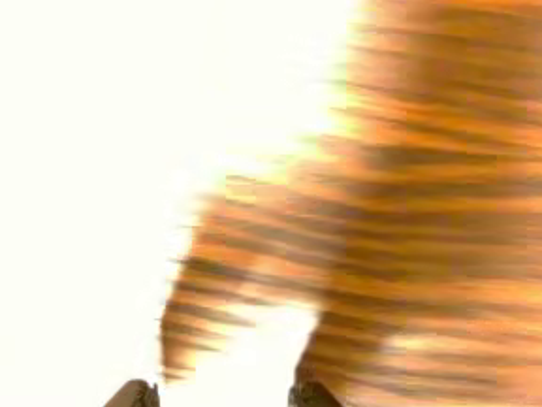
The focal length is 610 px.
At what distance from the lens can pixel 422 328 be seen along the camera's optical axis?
0.293 ft

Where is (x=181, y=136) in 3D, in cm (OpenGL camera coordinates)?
(-1.2, 0.9, -8.3)

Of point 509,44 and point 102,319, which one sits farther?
point 102,319

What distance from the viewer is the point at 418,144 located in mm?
78

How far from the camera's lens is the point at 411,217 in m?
0.082

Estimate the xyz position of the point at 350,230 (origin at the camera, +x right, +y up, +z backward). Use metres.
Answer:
(0.011, -0.004, -0.085)

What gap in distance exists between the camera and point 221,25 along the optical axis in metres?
0.075

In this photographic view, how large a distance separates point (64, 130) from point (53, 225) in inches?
0.63

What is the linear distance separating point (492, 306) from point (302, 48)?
0.044 meters

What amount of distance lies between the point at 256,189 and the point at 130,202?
0.019 meters

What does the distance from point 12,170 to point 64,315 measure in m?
0.026

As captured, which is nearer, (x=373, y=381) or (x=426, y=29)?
(x=426, y=29)

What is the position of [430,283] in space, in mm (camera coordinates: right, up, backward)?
(22, -11, -86)

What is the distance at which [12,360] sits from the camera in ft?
0.346

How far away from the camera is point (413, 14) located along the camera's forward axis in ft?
0.235

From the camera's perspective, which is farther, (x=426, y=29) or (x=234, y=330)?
(x=234, y=330)

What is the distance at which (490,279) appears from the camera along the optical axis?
84 mm

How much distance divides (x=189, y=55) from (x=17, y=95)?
0.026 meters

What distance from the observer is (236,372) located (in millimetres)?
98

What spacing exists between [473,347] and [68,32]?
7.1 cm

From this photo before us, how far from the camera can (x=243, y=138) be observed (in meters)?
0.081
